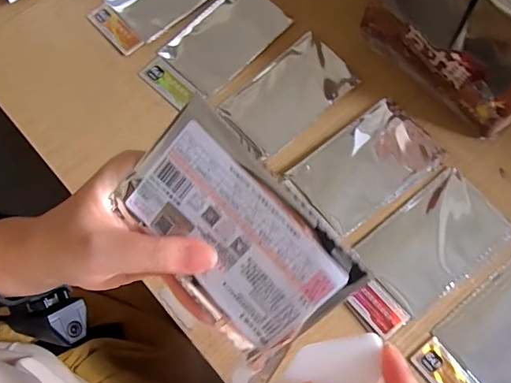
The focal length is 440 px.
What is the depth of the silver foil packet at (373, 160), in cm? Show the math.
Edges: (312, 206), (420, 126)
True size ≈ 11.7 cm
Apparent size = sqrt((420 - 312)^2 + (206 - 126)^2) = 134 px
Distance from the camera = focal length * true size / apparent size = 440 * 11.7 / 134 = 38.4 cm
